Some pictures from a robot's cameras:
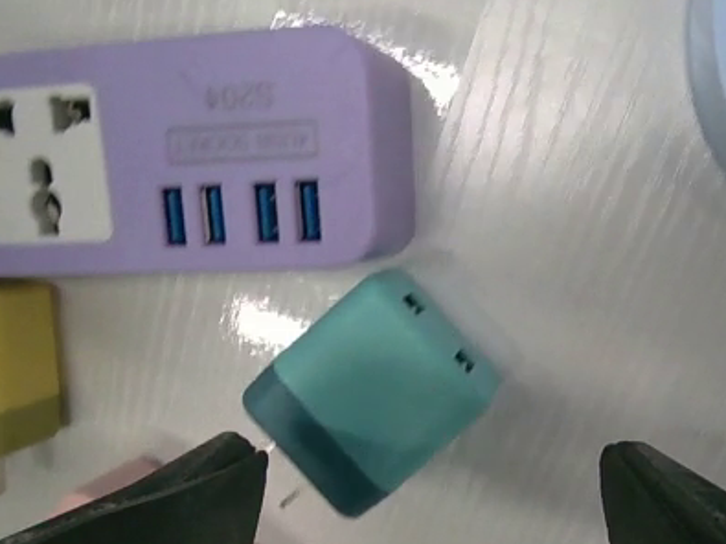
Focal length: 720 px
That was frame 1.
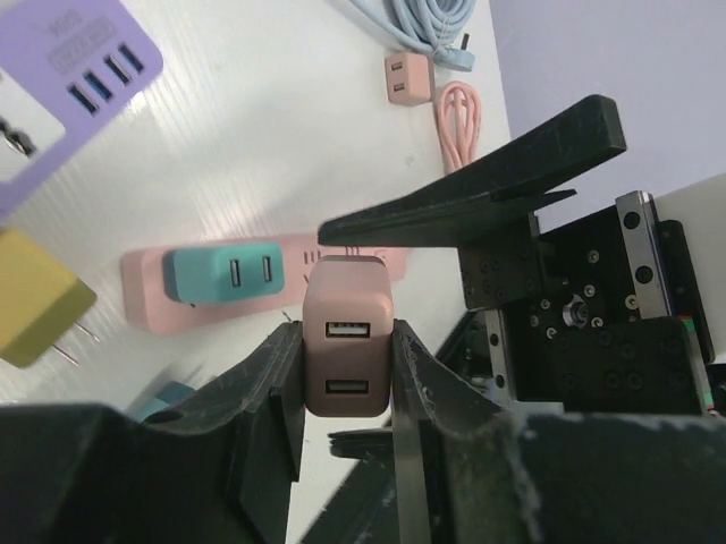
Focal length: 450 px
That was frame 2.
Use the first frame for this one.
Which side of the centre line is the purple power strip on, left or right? Left
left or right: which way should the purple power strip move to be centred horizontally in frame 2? Right
